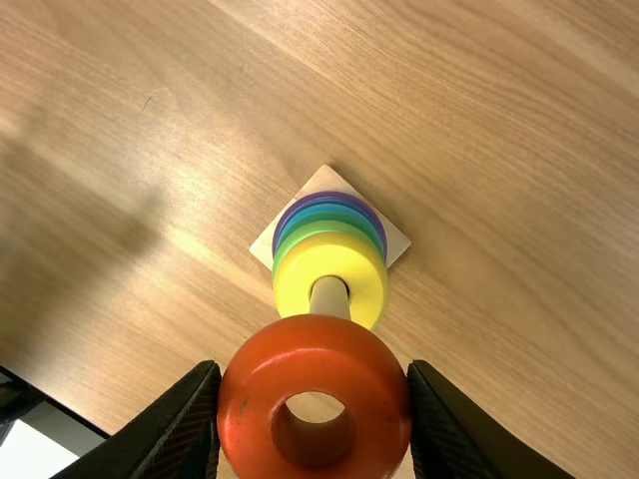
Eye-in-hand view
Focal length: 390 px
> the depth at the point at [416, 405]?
8.4 cm
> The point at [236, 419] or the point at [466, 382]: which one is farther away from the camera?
The point at [466, 382]
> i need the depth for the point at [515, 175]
28.3 cm
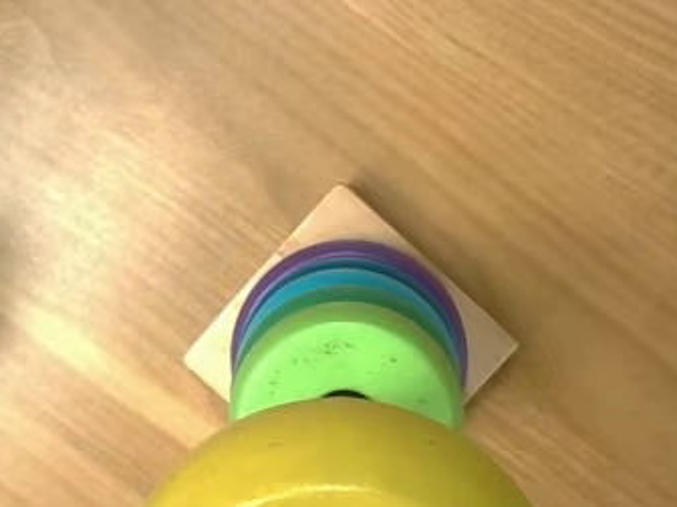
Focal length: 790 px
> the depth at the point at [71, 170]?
29.0 cm
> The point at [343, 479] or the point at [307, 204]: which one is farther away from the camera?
The point at [307, 204]
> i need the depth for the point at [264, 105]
28.7 cm
